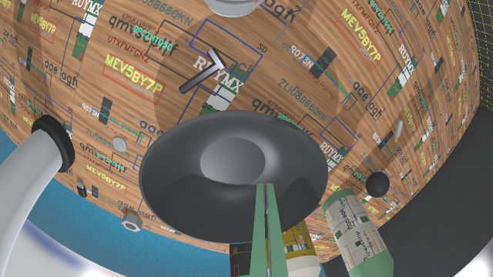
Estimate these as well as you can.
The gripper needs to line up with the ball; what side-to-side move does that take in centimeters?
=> About 18.1 cm right.
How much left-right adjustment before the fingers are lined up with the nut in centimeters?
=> Around 20.1 cm left.
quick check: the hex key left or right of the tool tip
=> Left, judging by the image.
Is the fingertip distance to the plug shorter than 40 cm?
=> Yes
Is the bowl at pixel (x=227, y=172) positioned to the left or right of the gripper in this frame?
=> The bowl? left.
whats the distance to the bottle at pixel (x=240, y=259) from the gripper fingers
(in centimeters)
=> 19.2 cm, roughly.
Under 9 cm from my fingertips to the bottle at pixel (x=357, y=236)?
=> No
